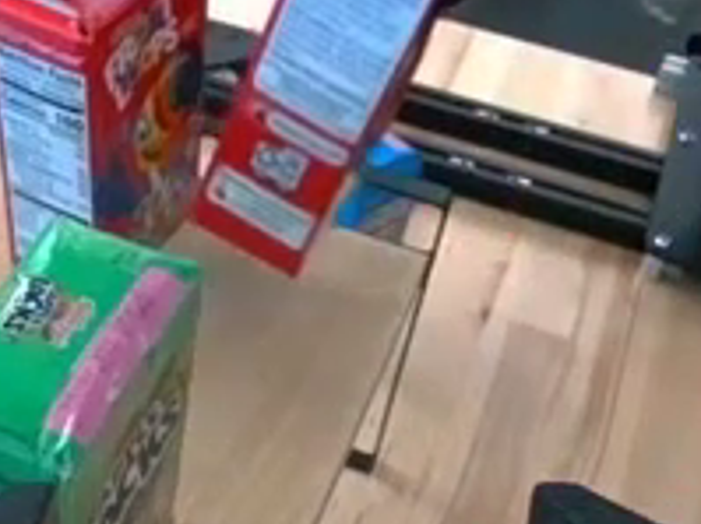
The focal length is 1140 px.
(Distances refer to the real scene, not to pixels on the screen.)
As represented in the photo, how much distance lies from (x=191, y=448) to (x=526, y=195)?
0.387 metres

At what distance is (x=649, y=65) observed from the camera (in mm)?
2209

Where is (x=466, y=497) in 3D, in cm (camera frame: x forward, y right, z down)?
(56.7, 5.5, 11.7)

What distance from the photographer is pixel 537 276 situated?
2.262ft

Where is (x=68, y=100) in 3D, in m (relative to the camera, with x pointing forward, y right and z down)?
(0.360, -0.090, -0.051)

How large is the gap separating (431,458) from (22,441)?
37.1cm

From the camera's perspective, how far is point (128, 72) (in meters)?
0.374

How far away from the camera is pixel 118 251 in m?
0.272

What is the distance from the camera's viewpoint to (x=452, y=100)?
0.773m

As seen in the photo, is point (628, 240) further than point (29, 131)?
Yes

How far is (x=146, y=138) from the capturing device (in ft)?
1.314

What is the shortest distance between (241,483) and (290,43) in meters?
0.144

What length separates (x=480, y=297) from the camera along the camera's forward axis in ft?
2.199

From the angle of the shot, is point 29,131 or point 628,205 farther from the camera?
point 628,205

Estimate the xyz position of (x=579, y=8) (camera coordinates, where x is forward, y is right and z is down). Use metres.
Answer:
(2.333, 0.434, -0.489)

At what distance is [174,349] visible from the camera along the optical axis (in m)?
0.280

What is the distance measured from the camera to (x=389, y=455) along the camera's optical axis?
57.8 cm

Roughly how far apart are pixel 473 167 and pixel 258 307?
321mm

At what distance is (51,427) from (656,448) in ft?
1.436

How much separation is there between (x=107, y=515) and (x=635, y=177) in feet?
1.760
